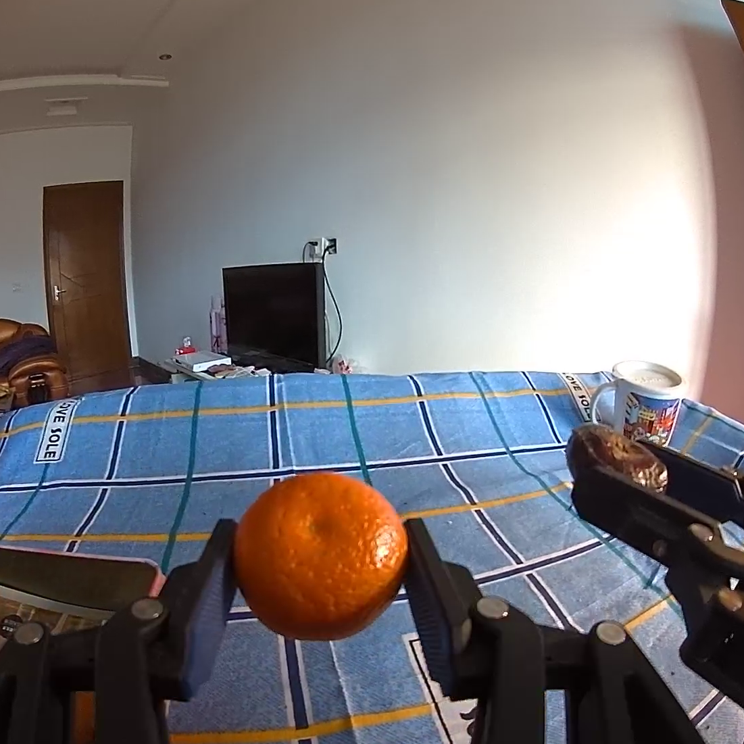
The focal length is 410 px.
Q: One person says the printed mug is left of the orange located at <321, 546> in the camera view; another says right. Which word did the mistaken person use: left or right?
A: Left.
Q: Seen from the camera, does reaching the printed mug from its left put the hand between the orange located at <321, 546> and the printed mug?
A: Yes.
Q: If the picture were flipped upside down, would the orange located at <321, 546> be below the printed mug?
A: No.
